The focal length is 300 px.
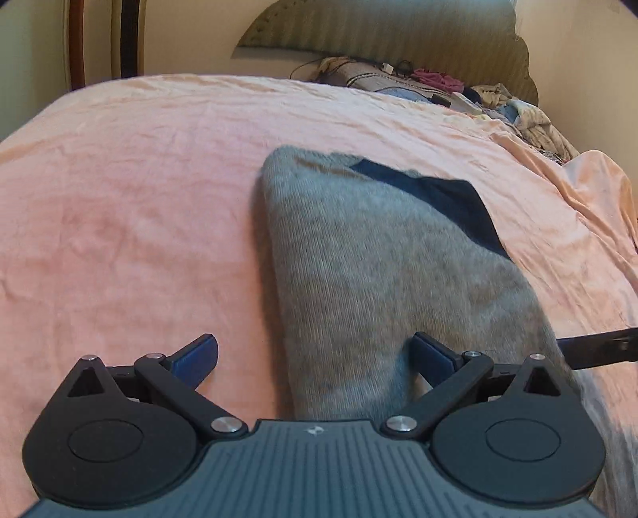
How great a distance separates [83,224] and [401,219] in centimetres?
23.4

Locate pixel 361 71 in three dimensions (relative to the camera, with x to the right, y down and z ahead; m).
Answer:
(0.175, -0.723, 0.937)

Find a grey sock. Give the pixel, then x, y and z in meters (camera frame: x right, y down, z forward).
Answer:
(359, 271), at (0.022, 0.003, 0.150)

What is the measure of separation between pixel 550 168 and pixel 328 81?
0.87m

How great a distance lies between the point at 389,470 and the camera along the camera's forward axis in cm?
4.6

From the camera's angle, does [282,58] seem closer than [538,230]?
No

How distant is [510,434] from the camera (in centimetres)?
4.9

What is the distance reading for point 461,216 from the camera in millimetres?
232

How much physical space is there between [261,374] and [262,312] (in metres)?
0.04

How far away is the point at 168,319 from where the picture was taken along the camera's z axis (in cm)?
15.1

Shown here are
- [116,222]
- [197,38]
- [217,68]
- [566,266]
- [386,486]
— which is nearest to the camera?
[386,486]

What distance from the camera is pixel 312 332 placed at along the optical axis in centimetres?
13.0

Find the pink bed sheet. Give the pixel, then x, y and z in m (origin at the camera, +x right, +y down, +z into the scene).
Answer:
[139,199], at (-0.143, -0.054, 0.210)

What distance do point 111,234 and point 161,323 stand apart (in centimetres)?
8.6

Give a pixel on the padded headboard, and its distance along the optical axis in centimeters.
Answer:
(391,31), 105.1 centimeters

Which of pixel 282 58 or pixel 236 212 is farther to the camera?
pixel 282 58

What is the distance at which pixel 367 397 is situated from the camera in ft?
0.39

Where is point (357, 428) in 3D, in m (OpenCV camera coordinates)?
(0.010, 0.037, 0.060)

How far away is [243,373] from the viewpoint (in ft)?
0.47

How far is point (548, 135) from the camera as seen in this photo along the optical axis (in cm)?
98.1
